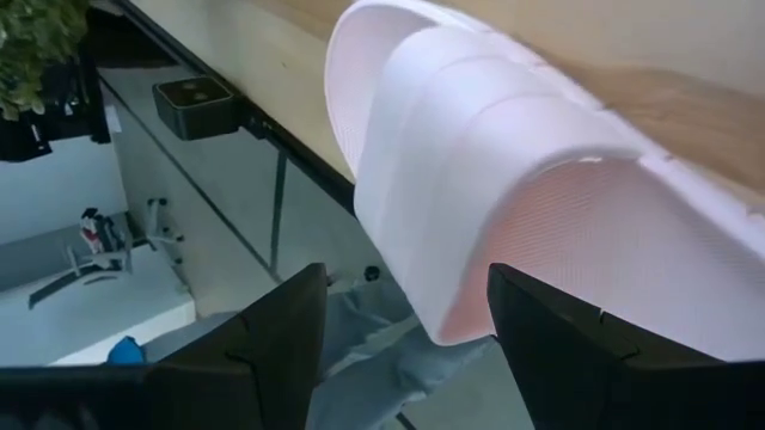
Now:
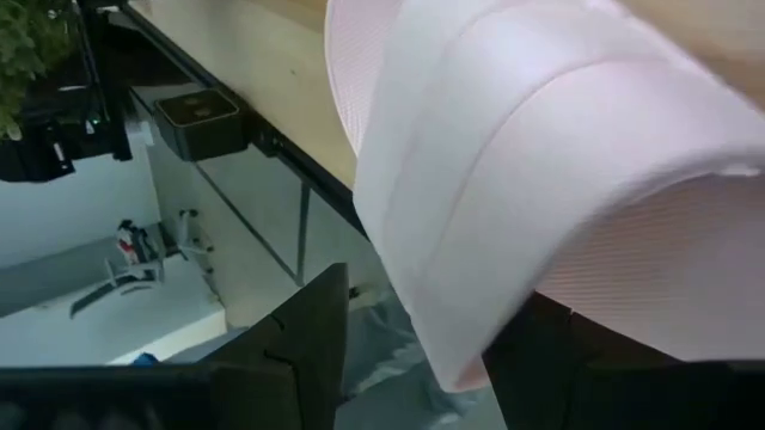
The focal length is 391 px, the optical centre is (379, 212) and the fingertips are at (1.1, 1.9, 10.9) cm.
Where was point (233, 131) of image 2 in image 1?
[226, 115]
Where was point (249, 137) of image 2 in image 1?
[239, 121]
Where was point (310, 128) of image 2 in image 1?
[297, 113]
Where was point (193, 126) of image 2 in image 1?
[191, 108]
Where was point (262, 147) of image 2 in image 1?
[252, 130]
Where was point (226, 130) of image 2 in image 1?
[220, 113]
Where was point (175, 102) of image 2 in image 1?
[173, 86]
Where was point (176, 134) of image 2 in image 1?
[175, 115]
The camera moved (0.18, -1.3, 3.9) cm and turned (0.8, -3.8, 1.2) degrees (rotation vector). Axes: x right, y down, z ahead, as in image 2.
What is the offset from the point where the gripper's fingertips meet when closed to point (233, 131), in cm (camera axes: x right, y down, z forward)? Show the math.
In image 1: (226, 115)
Lens distortion: small
Without the rotation = (226, 115) rotated by (-0.8, 3.8, -1.2) degrees = (254, 126)
Shift in x = 254 - 233 = 21 px
Pixels from centre = 254 - 379 = -125 px
Depth = (focal length * move right - pixels from centre * move ahead) / shift = (391 * 0.18 - (-125) * 3.9) / 21 = (70.38 - (-487.5)) / 21 = 557.88 / 21 = 26.6 cm
Right of the camera = (x - centre x) * depth / focal length = (233 - 379) * 26.6 / 391 = -9.9 cm
Down from the camera = (y - centre y) * depth / focal length = (131 - 212) * 26.6 / 391 = -5.5 cm
From the fingertips = (right, down, depth) - fingertips = (-9.9, -5.5, 26.6) - (1.1, 1.9, 10.9) = (-11.0, -7.4, 15.7) cm
Between the fingers? no
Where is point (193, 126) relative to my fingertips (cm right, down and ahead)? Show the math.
In image 1: (191, 108)
Lens distortion: small
Without the rotation = (191, 108) rotated by (-0.8, 3.8, -1.2) degrees = (221, 120)
Shift in x = 221 - 193 = 28 px
Pixels from centre = 221 - 379 = -158 px
Depth = (focal length * move right - pixels from centre * move ahead) / shift = (391 * 0.18 - (-158) * 3.9) / 28 = (70.38 - (-616.2)) / 28 = 686.58 / 28 = 24.5 cm
Right of the camera: about -11.8 cm
Down from the camera: about -5.5 cm
From the fingertips = (right, down, depth) - fingertips = (-11.8, -5.5, 24.5) - (1.1, 1.9, 10.9) = (-12.9, -7.4, 13.6) cm
Between the fingers? no
